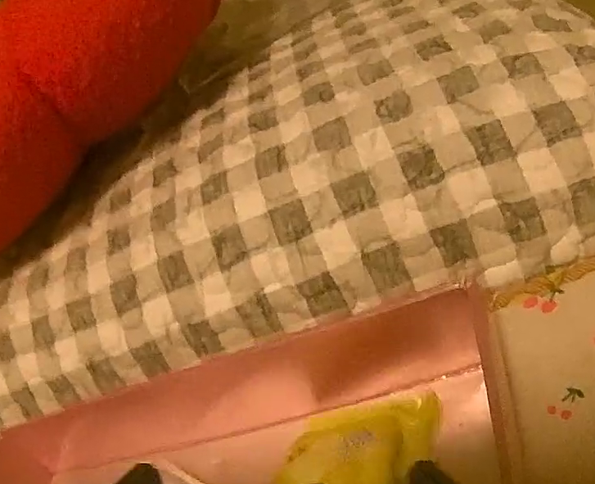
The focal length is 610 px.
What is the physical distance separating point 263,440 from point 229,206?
0.106 m

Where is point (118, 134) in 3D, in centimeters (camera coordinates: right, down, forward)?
(-11.4, -7.1, 37.9)

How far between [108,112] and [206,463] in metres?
0.192

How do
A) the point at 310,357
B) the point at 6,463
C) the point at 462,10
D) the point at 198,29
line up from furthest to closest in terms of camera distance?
the point at 198,29
the point at 462,10
the point at 6,463
the point at 310,357

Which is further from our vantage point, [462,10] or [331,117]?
[462,10]

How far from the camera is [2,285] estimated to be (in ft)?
1.109

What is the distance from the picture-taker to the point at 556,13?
279mm

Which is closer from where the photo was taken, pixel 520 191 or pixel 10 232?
pixel 520 191

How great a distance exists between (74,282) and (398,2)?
251mm

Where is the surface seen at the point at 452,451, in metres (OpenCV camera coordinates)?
(0.055, 0.072, 0.200)

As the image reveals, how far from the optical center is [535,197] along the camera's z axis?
23.3 centimetres

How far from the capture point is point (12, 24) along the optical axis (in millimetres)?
304

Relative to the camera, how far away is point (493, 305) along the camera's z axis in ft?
0.791

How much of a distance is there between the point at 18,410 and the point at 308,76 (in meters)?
0.244

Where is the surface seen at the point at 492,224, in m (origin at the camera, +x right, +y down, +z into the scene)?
(0.079, -0.008, 0.241)

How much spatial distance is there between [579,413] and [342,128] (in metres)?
0.156

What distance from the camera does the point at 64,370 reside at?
298 millimetres

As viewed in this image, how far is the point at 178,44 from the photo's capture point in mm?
329

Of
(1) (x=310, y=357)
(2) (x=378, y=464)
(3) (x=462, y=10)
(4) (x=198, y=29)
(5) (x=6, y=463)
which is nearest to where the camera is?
(2) (x=378, y=464)

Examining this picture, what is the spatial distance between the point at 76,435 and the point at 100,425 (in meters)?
0.019

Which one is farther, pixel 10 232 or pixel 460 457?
pixel 10 232

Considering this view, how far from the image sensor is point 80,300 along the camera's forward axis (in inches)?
11.85

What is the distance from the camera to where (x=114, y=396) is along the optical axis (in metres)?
0.252
